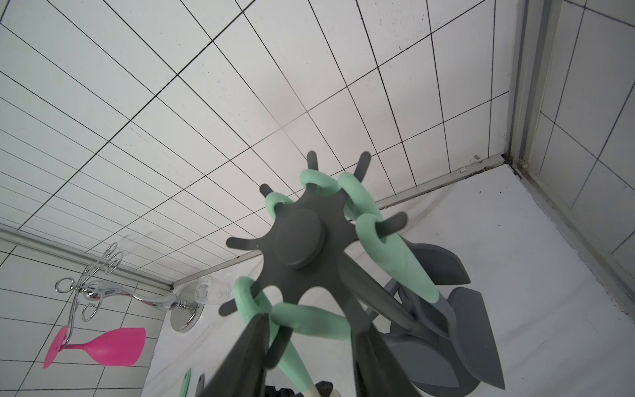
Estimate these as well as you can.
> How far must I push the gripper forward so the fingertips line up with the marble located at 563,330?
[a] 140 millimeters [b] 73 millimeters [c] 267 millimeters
[a]
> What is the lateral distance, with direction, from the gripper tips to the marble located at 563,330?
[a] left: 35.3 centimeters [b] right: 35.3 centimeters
[b]
